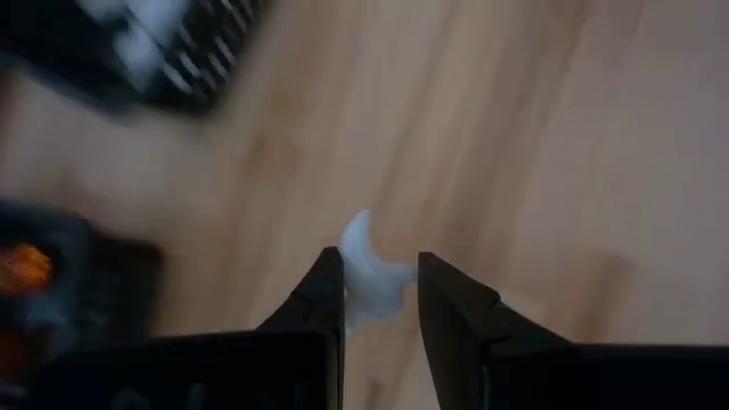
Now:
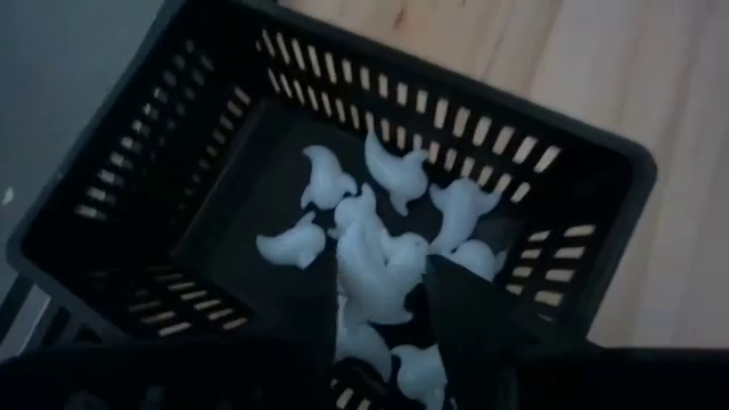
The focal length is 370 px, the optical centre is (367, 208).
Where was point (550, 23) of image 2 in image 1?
out of view
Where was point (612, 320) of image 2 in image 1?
[350, 25]
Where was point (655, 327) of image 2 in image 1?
[381, 24]
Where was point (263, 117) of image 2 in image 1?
out of view
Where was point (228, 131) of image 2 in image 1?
out of view
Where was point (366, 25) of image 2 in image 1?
out of view
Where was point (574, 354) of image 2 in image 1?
on the gripper
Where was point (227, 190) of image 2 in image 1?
out of view
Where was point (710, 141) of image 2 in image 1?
out of view
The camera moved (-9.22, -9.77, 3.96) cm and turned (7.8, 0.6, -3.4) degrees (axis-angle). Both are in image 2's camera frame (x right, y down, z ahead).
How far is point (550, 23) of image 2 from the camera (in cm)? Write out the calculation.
Same point in image 1: out of view, so can't triangulate
Depth ≈ 15.7 cm
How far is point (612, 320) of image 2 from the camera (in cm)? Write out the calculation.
Same point in image 1: (350, 25)
Lens distortion: small
Corrected for the turn = (350, 25) rotated by (-7.8, -0.6, 3.4) degrees = (356, 83)
Disparity in x = 356 − 612 = -256 px
Pixels from centre = 356 − 367 = -11 px
Depth = (focal length × move right − pixels from centre × move ahead) ÷ disparity = (370 × (-9.22) − (-11) × 3.96) ÷ (-256) = (-3411.4 − (-43.56)) ÷ (-256) = -3367.84 ÷ (-256) = 13.2 cm
